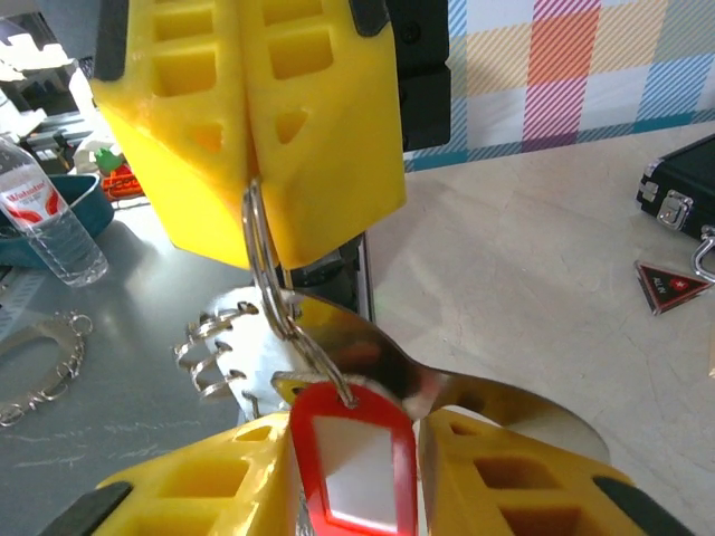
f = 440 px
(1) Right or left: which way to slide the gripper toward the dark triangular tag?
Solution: right
